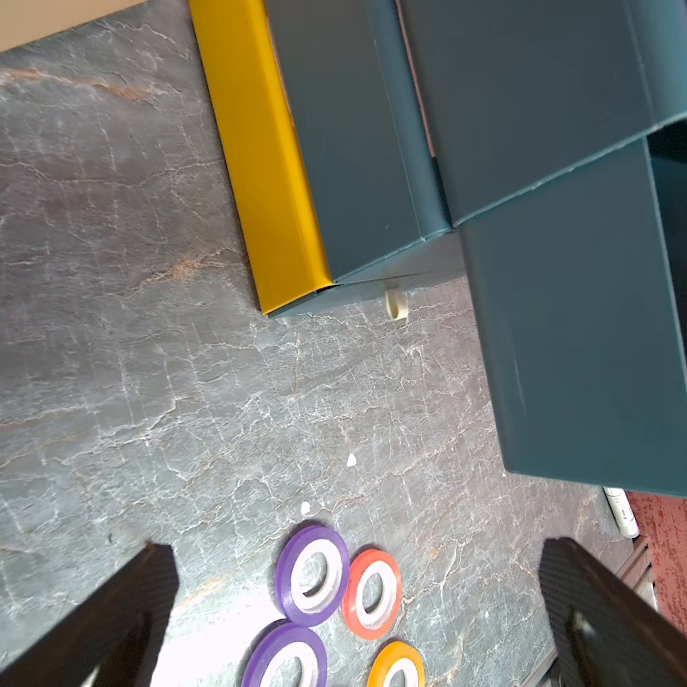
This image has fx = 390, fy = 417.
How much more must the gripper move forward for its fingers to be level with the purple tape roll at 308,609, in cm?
around 8.3cm
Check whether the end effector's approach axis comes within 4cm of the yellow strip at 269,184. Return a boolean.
false
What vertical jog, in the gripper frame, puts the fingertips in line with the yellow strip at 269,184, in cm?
up by 6.4cm
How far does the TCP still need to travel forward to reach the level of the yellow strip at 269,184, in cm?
around 16.6cm
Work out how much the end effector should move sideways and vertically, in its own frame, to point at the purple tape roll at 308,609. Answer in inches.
left by 1.2in, down by 6.4in
